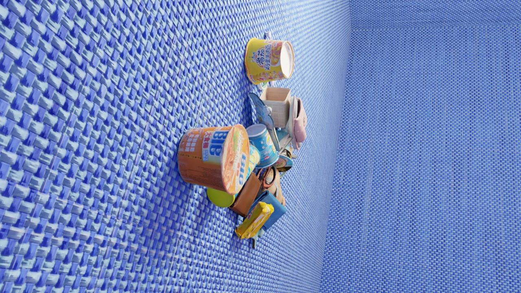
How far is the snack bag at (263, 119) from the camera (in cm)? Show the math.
Edges: (256, 95), (277, 151)
Physical size across the view ≈ 18.4 cm
Apparent size = √((277 − 256)² + (151 − 95)²) = 60 px
Focal length ≈ 370 px
Distance from the camera = focal length × physical size / apparent size = 370 × 18.4 / 60 = 113.5 cm
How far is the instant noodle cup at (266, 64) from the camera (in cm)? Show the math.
Edges: (244, 61), (294, 61)
Physical size across the view ≈ 14.8 cm
Apparent size = 294 − 244 = 50 px
Distance from the camera = focal length × physical size / apparent size = 370 × 14.8 / 50 = 109.5 cm
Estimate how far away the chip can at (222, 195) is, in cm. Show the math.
Edges: (259, 152), (210, 201)
Physical size across the view ≈ 18.2 cm
Apparent size = √((259 − 210)² + (201 − 152)²) = 69 px
Distance from the camera = focal length × physical size / apparent size = 370 × 18.2 / 69 = 97.6 cm
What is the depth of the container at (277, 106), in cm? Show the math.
Edges: (275, 87), (275, 127)
Physical size across the view ≈ 13.6 cm
Apparent size = 127 − 87 = 40 px
Distance from the camera = focal length × physical size / apparent size = 370 × 13.6 / 40 = 125.8 cm
